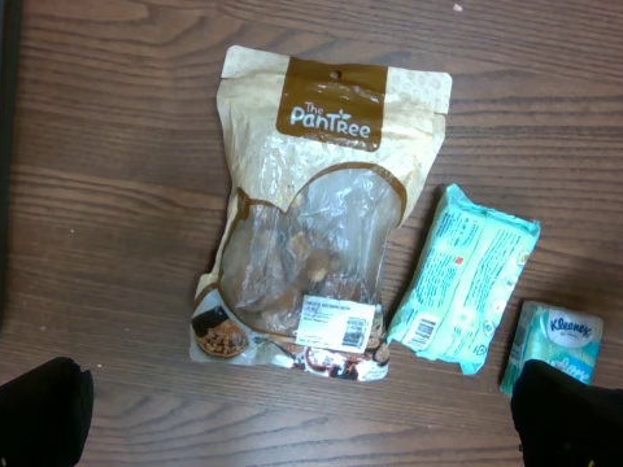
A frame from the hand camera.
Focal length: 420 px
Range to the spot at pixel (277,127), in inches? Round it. It's 11 in away.
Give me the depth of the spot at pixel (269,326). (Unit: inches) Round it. Roughly 11 in.
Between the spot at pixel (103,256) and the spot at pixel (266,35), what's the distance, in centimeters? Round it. Looks like 20 cm.
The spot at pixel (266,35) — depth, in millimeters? The camera is 299 mm from the spot at pixel (266,35).
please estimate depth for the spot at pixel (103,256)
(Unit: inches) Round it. Looks like 12 in.
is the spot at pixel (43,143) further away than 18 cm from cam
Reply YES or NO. YES
